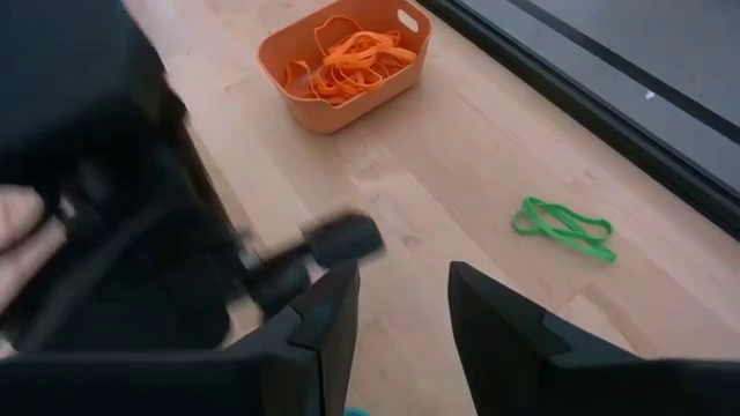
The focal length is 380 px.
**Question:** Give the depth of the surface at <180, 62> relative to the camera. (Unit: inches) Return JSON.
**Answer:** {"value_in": 17.3}

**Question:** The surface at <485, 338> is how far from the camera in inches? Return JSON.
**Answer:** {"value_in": 3.2}

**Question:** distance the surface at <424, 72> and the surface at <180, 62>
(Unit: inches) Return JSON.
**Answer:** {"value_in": 11.2}

